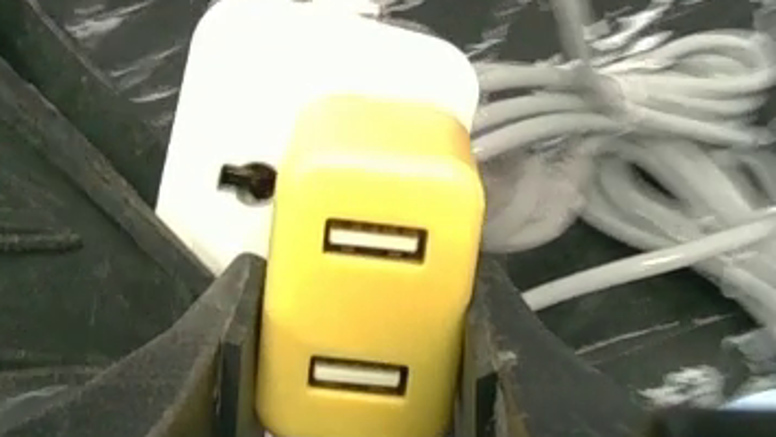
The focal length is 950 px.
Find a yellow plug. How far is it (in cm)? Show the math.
Position in the image: (372, 274)
Opposite edges: (268, 260), (472, 286)
Size in pixels = √((472 - 268)² + (286 - 260)²) = 206 px
Physical size ≈ 2.6 cm
Distance from the camera = focal length · physical size / size in pixels = 950 · 2.6 / 206 = 12.0 cm
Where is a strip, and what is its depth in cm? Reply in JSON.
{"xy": [289, 79], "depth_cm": 15.8}
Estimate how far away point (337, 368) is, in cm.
12.4
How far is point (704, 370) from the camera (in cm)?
34.6
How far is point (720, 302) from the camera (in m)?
0.357
